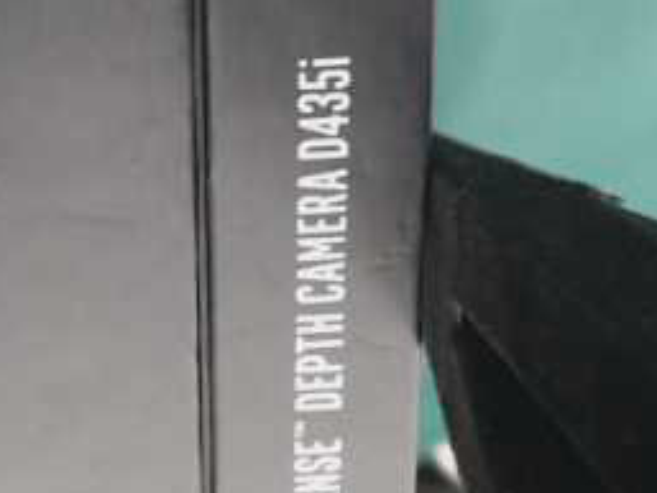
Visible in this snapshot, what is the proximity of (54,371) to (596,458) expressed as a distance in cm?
6.2

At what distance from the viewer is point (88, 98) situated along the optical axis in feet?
0.475

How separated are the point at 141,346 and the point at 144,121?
0.023 meters

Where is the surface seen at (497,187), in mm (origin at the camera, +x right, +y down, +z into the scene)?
(14, -5, 139)

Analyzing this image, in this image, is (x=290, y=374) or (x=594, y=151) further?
(x=594, y=151)

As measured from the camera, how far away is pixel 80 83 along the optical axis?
0.473ft

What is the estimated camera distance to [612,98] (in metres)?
0.543

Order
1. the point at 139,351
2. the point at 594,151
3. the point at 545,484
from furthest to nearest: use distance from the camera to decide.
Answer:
the point at 594,151, the point at 139,351, the point at 545,484

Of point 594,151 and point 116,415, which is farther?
point 594,151

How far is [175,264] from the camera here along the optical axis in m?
0.154

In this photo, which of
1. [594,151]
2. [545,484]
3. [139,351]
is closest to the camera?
[545,484]

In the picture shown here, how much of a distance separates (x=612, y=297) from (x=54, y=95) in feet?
0.184

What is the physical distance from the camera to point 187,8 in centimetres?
14.2

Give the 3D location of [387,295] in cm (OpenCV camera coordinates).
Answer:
(0.6, 0.5, 15.8)

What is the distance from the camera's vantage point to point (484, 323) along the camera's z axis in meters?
0.138

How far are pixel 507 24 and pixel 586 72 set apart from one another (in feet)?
0.121

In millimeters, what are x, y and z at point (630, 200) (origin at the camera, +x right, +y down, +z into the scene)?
(102, -16, 571)

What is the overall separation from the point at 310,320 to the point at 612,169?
0.415m

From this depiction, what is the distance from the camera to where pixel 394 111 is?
150mm

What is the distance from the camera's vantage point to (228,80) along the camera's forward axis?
0.146m

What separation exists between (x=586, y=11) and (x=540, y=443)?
1.303ft

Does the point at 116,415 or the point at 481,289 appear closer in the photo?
the point at 481,289

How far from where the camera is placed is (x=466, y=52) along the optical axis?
0.513m
